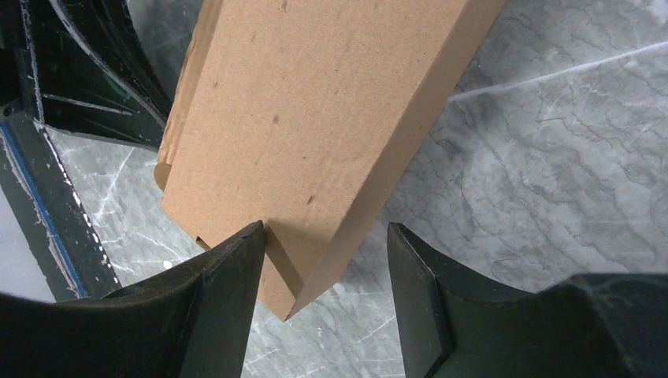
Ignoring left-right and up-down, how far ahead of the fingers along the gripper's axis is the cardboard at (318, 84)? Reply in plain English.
Estimated 30 mm.
